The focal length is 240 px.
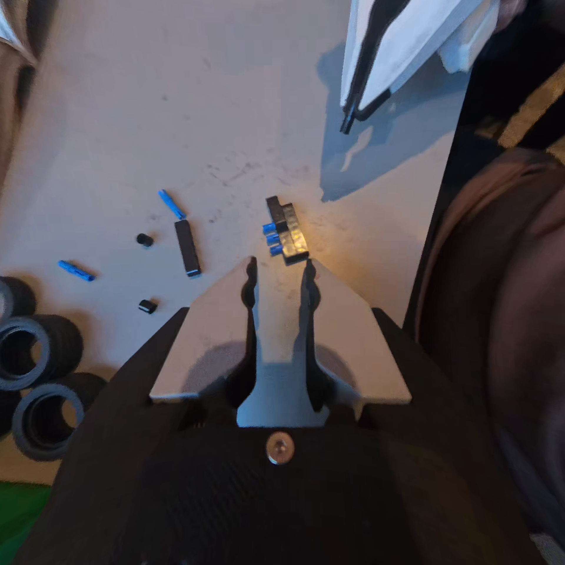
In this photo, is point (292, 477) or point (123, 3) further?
point (123, 3)

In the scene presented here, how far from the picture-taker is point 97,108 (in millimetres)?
178

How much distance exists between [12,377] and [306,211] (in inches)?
8.10

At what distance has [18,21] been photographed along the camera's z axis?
0.550 ft

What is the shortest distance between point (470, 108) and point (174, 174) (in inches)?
42.42

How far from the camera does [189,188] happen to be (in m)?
0.170

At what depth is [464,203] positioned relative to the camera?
0.801ft

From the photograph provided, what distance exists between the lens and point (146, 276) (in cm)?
16.4

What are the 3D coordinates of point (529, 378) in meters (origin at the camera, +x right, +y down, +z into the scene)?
(0.154, 0.060, 0.148)

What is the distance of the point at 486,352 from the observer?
0.170m

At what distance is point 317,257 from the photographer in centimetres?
16.3

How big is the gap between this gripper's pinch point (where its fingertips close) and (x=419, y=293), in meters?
0.168

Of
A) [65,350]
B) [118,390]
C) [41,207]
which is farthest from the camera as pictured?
[41,207]

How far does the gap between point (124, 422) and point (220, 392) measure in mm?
23

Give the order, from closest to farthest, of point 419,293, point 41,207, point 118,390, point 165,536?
point 165,536 < point 118,390 < point 41,207 < point 419,293

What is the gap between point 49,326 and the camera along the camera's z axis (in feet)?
0.467

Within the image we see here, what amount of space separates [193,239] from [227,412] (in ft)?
0.437

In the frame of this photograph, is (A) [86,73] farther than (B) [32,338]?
Yes

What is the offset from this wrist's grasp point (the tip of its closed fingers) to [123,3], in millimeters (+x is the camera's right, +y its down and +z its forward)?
(-125, -205, 34)

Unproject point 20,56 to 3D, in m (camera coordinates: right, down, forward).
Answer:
(-0.189, -0.163, 0.171)

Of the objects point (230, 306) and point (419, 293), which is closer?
point (230, 306)

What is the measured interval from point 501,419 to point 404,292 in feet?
0.367

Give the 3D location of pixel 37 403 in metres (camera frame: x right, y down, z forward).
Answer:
(-0.141, 0.070, 0.137)

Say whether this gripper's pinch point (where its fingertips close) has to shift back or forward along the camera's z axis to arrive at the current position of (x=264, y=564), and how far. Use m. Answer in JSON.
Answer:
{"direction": "back", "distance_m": 0.116}

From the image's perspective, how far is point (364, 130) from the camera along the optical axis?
171 mm

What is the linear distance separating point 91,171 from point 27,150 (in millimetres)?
52

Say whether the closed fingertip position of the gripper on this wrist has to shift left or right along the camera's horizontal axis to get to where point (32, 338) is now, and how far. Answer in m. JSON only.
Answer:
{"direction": "left", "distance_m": 0.165}
